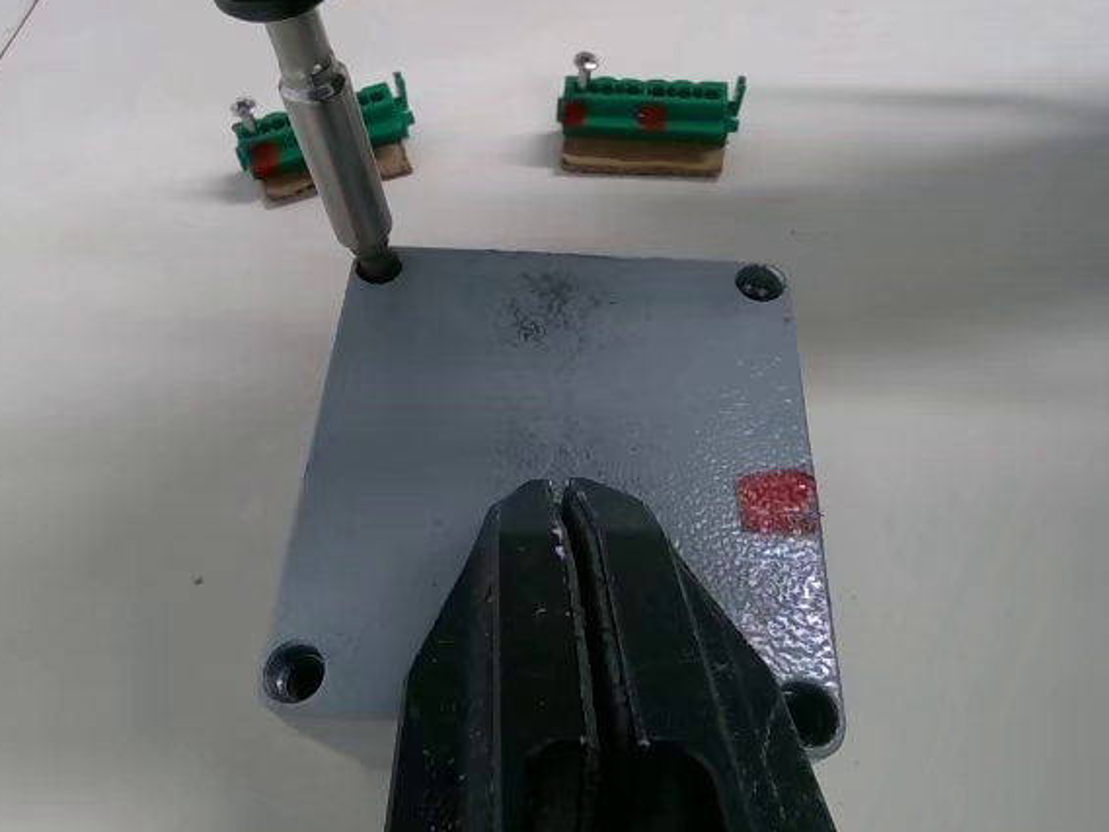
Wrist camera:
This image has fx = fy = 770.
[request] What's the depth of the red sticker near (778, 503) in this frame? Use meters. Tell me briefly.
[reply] The camera sees the red sticker near (778, 503) at a depth of 0.103 m.
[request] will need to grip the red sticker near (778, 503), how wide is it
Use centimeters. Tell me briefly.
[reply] The span of the red sticker near (778, 503) from edge to edge is 1.1 cm.
